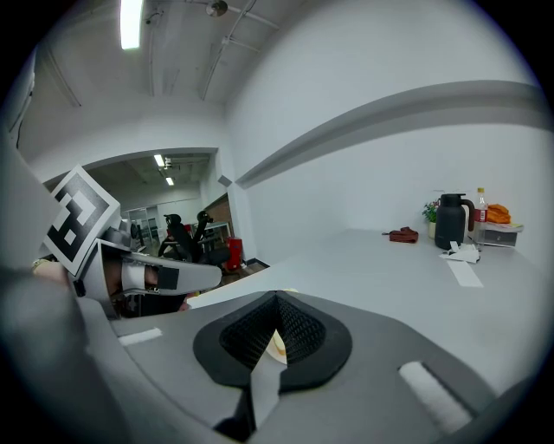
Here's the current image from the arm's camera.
Compare the surface at (307, 263) with the surface at (219, 205): which one is closer to the camera?

surface at (307, 263)

What's the depth to the surface at (301, 206) (cm)? Number only.

117.8

Judging from the image, how far is the surface at (219, 205) from the surface at (307, 263) (cm)? Number only.

345.0

How far from the camera would you say the surface at (273, 231) is (cm)? Number only.

162.5

Of the two, the surface at (363, 127) and the surface at (197, 259), which one is farther back?

surface at (197, 259)

